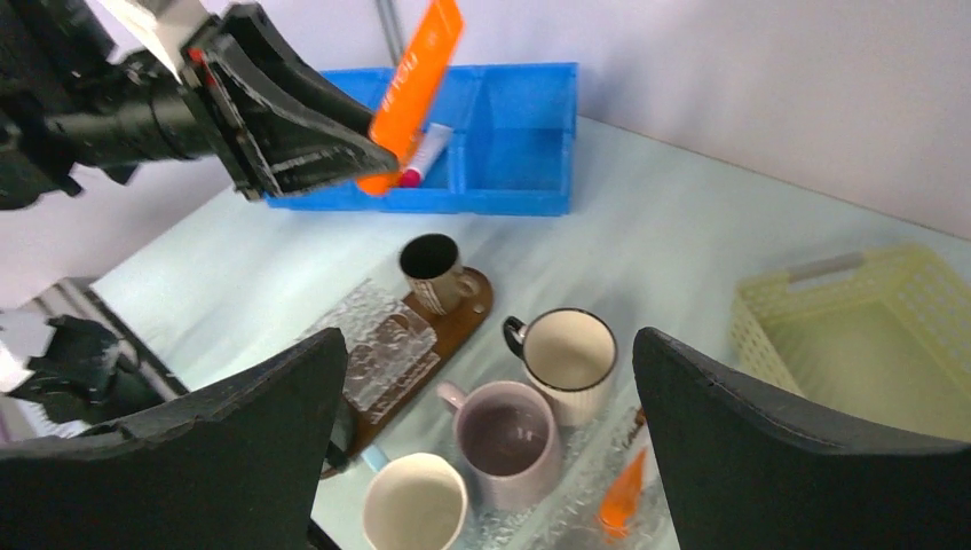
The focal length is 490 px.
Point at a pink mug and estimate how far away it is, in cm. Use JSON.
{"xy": [504, 424], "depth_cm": 50.3}
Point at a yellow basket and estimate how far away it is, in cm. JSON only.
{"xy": [851, 323], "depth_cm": 53.8}
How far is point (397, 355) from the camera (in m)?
0.538
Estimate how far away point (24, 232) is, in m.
0.686
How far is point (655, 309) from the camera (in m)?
0.583
